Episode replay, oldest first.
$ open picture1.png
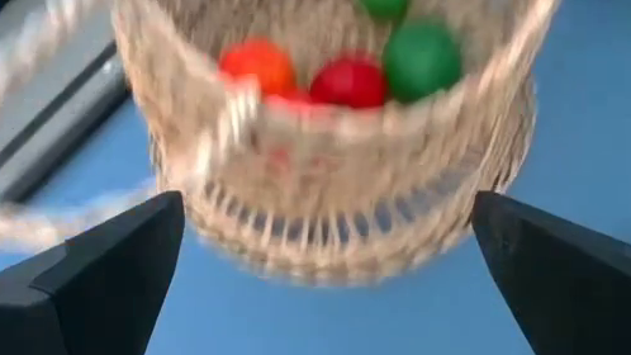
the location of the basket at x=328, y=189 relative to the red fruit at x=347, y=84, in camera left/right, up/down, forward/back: 24mm to the left, 76mm down and 91mm back
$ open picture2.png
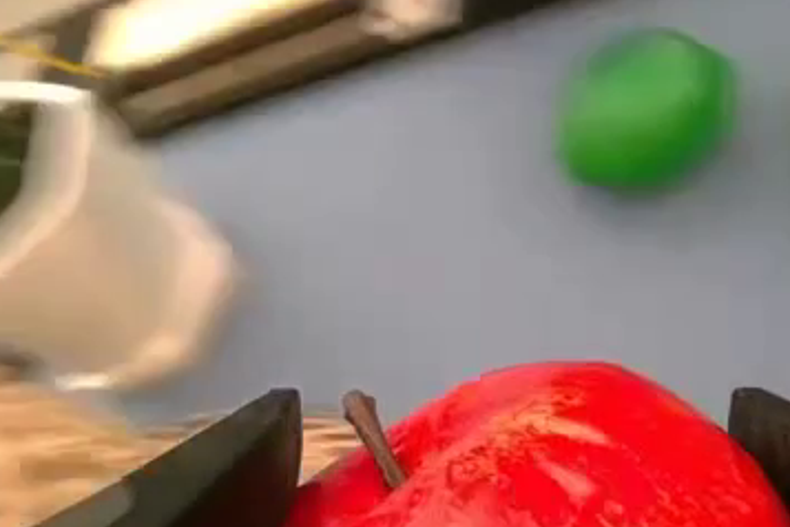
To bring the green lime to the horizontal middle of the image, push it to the left.
